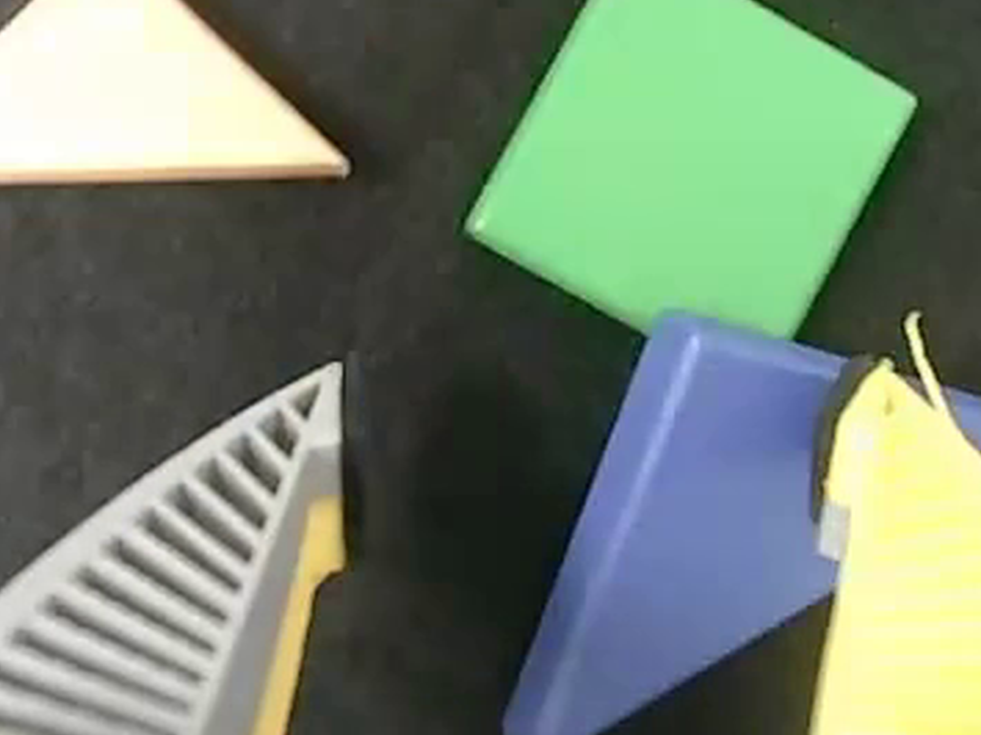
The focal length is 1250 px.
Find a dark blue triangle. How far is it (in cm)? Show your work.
Location: (672, 545)
Opposite edges: (579, 522), (807, 607)
Apparent size = sqrt((807 - 579)**2 + (607 - 522)**2) = 243 px
Physical size ~ 2.4 cm
Depth = focal length * physical size / apparent size = 1250 * 2.4 / 243 = 12.3 cm
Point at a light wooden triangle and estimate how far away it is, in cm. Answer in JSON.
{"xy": [103, 89], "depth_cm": 12.7}
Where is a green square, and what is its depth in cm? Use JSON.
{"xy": [694, 139], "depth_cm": 12.5}
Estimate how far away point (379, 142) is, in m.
0.133
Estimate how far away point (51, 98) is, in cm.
12.7
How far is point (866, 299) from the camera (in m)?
0.130
